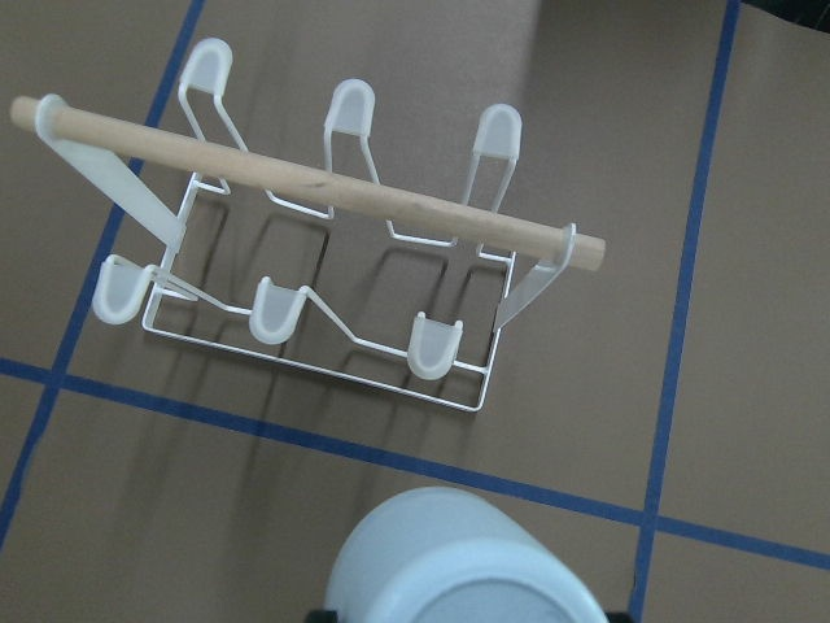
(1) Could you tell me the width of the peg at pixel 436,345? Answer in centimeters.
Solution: 2.0 cm
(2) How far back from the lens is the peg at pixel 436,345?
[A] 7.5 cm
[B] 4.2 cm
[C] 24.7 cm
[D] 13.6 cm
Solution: C
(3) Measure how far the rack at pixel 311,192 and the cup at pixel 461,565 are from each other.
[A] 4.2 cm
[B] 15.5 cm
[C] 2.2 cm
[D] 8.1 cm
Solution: B
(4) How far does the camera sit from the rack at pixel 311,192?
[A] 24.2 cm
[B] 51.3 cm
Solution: A
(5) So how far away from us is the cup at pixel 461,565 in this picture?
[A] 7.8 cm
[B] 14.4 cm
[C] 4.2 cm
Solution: B
